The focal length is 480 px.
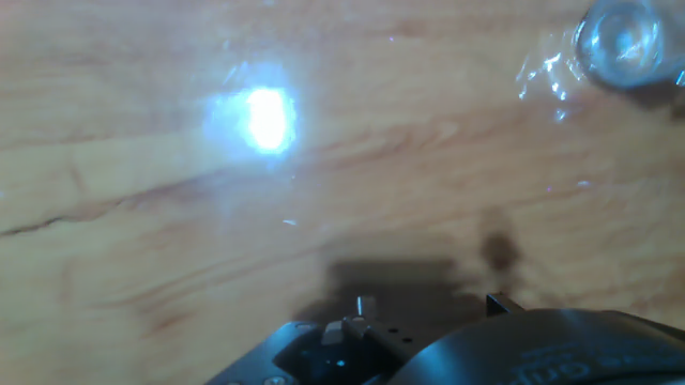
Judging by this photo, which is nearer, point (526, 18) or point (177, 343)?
point (177, 343)

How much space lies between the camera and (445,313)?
37.2cm

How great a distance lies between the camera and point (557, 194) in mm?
380

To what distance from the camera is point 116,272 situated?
0.342 m

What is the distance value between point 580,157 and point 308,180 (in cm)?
21.4

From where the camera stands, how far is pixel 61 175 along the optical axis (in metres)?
0.337

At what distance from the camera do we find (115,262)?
1.122 feet

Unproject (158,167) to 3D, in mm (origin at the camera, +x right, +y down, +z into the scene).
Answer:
(-135, -19, 344)

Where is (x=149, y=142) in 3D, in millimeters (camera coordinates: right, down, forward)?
(-141, -37, 343)

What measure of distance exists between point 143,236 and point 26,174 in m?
0.089

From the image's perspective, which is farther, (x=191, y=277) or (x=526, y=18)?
(x=526, y=18)

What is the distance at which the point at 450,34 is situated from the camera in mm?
367

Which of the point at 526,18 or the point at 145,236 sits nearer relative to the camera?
the point at 145,236

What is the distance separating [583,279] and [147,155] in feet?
1.129

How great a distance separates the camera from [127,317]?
0.344m

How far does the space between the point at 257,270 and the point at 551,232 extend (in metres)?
0.229

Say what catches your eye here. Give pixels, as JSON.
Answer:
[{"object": "clear cup", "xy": [619, 43]}]

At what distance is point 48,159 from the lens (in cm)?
33.6
